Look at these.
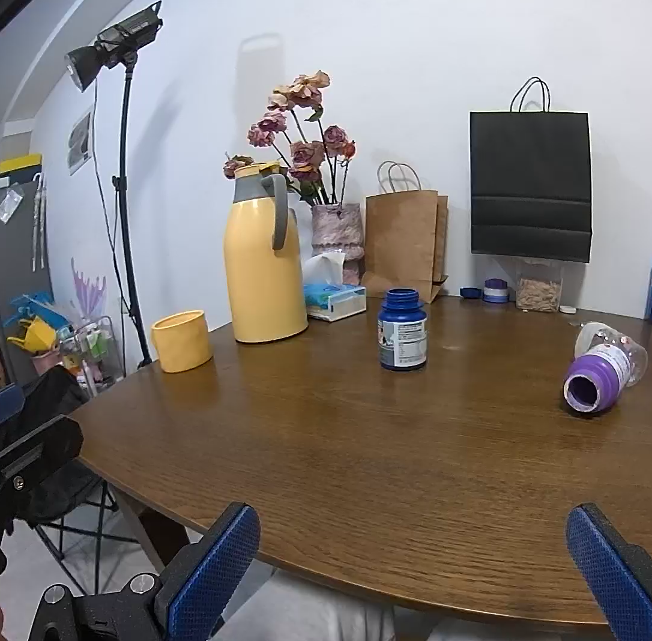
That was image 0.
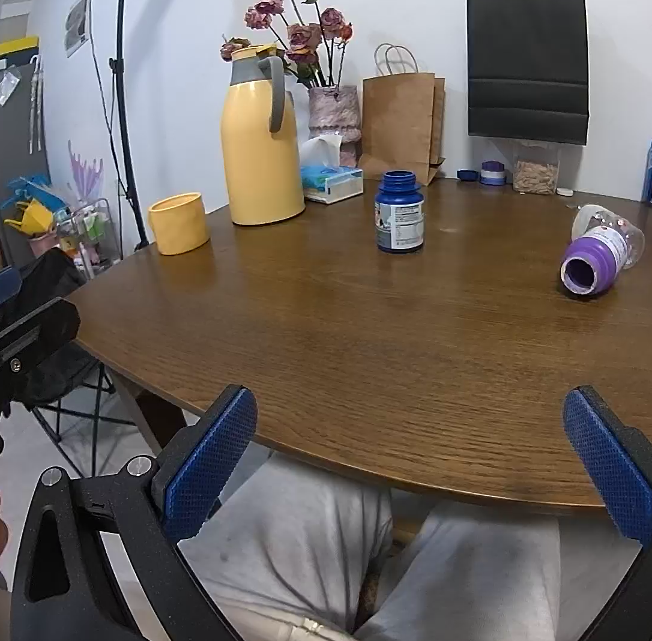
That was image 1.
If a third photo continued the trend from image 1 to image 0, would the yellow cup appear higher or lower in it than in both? lower
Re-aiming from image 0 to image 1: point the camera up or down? down
